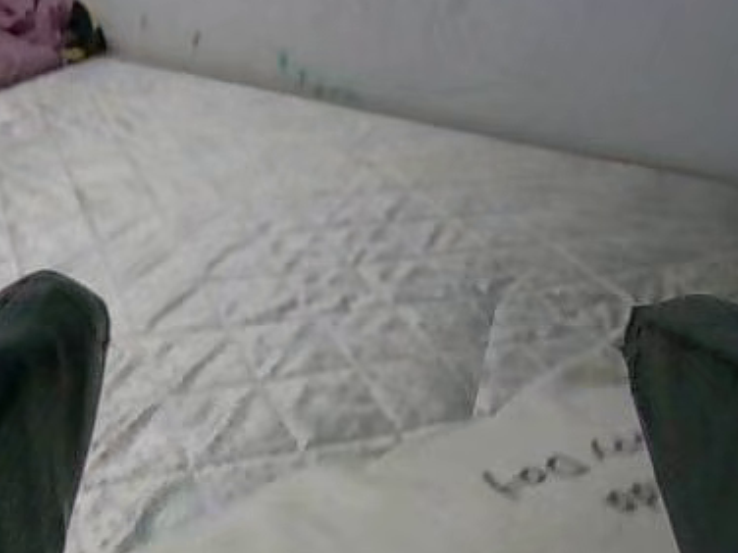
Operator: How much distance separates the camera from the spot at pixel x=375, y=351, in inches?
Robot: 32.3 in or so.
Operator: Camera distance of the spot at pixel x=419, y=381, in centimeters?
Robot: Approximately 78.8 cm.
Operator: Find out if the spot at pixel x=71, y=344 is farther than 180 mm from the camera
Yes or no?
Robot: no
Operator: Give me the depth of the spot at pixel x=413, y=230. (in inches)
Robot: 42.1 in.
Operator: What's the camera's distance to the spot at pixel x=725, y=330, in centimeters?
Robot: Estimated at 9.0 cm.
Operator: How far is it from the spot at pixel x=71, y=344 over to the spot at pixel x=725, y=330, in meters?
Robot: Estimated: 0.071 m.
